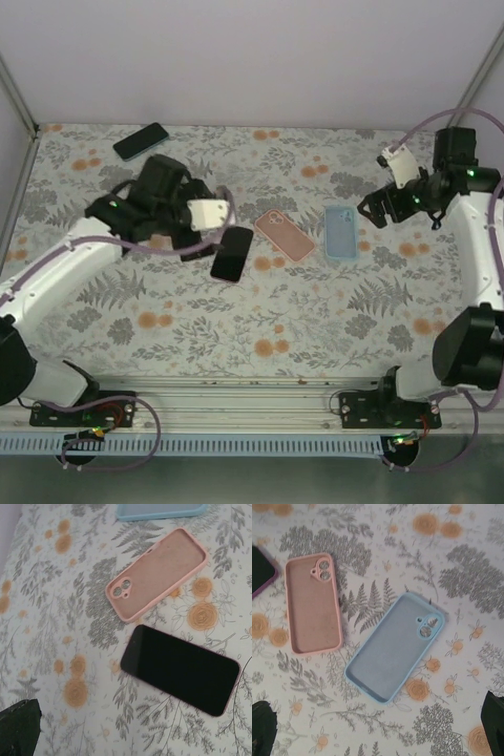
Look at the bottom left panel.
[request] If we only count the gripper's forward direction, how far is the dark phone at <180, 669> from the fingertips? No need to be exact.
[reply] 17 centimeters more.
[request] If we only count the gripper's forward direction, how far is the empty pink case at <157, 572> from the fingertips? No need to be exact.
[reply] 27 centimeters more.
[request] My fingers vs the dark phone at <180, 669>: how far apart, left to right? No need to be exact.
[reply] About 4 centimeters right, I think.
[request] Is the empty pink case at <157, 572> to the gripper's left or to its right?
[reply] Going by the photo, right.
